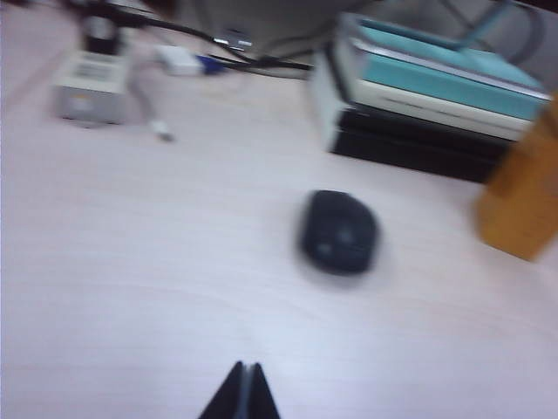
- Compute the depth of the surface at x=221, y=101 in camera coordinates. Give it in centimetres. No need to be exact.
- 47cm
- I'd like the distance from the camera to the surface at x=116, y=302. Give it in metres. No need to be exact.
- 0.23m
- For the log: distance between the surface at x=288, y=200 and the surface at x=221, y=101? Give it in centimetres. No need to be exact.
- 18cm
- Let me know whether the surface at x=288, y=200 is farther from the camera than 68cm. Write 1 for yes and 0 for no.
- 0
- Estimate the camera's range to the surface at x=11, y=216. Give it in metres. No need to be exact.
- 0.26m
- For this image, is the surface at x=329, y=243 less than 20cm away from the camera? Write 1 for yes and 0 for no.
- 0
